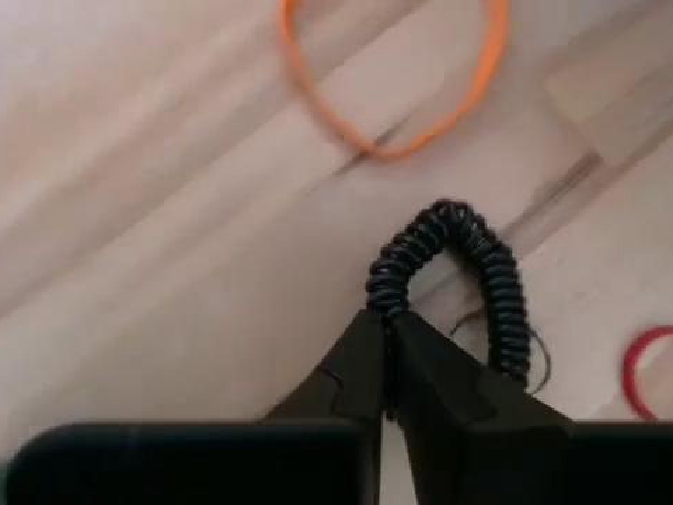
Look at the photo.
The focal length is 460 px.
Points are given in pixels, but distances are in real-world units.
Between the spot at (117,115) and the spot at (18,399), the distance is 72 millimeters.
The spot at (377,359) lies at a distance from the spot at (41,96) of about 105 millimeters.
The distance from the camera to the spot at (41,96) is 114 millimeters.
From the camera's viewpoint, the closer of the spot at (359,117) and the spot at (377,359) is the spot at (377,359).
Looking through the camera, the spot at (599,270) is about 121 millimeters away.
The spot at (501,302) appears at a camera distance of 110 millimeters.
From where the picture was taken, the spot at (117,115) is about 115 millimeters away.
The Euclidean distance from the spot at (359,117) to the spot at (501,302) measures 59 millimeters.
